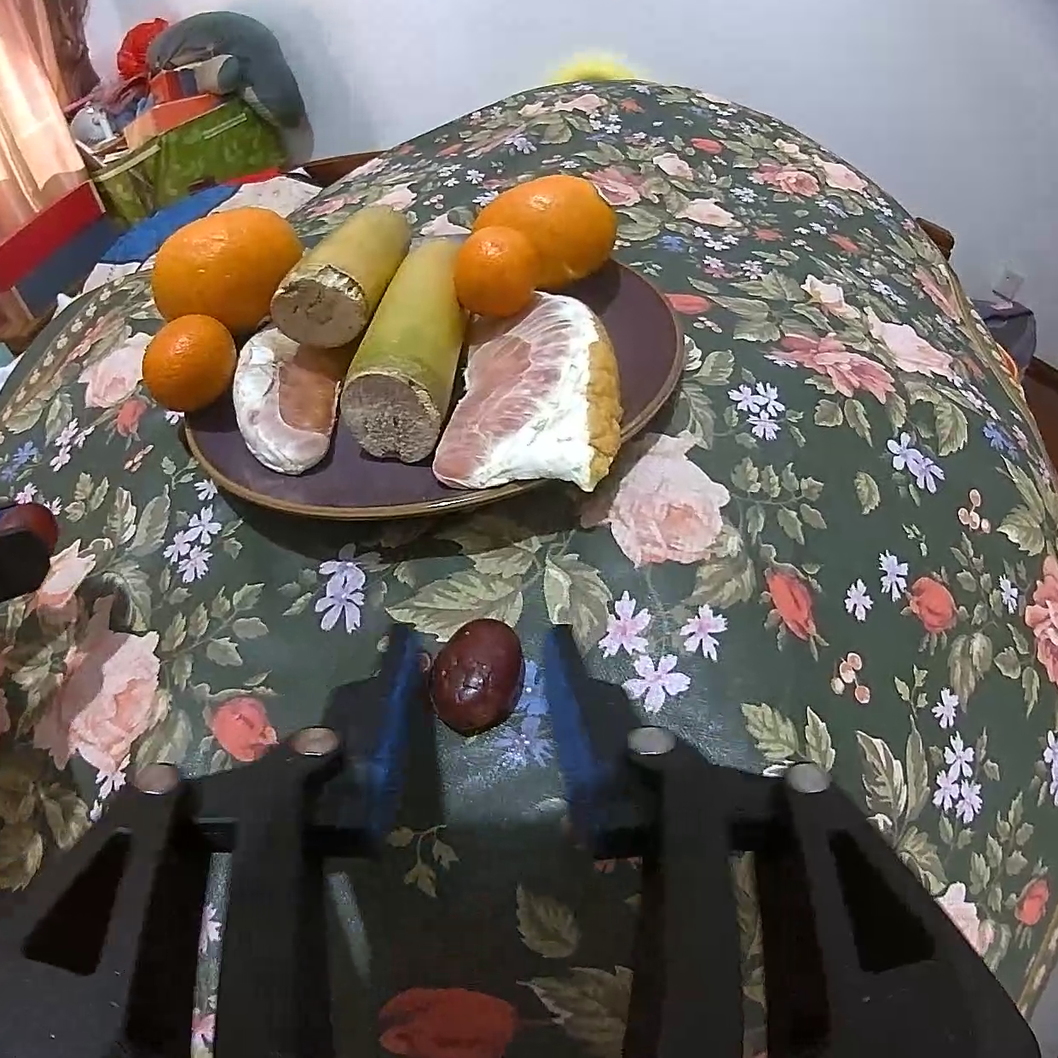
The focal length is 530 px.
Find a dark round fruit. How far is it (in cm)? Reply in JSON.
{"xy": [479, 671], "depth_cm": 11.2}
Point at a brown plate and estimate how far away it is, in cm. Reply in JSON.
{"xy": [351, 486], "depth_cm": 15.4}
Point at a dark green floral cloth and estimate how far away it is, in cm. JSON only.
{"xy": [834, 563], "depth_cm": 13.0}
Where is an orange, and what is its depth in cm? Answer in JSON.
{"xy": [559, 213], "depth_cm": 17.7}
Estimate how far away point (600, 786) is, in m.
0.071
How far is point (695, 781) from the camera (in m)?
0.067
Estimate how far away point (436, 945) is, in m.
0.085
